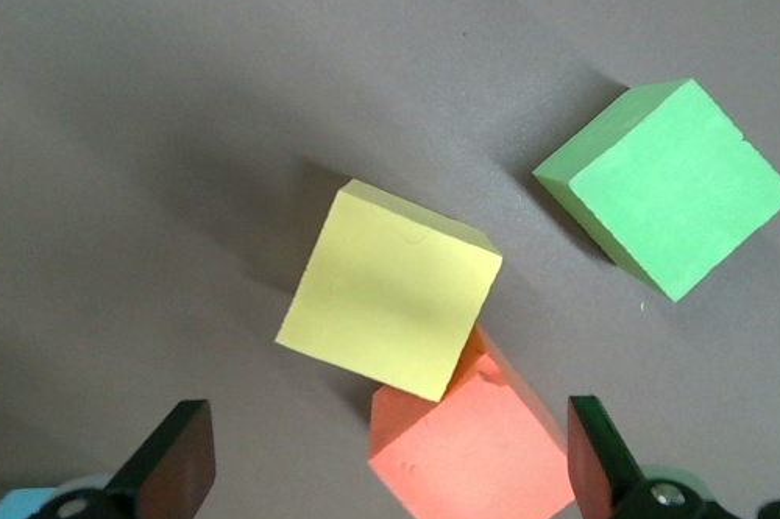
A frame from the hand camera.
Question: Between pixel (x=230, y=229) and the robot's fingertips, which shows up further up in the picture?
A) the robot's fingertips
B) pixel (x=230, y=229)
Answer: B)

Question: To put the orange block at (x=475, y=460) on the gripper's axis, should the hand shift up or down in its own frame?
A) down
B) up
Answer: A)

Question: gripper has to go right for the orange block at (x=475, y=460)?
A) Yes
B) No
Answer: A)

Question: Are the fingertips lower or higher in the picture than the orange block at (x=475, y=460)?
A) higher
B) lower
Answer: A)

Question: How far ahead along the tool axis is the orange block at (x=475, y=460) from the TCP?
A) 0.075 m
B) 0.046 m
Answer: B)

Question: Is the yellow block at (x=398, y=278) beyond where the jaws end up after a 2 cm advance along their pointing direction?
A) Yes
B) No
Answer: A)

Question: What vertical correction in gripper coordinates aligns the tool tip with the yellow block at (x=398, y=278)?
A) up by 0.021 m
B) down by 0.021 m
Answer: A)

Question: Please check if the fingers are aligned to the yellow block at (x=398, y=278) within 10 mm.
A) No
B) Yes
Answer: A)

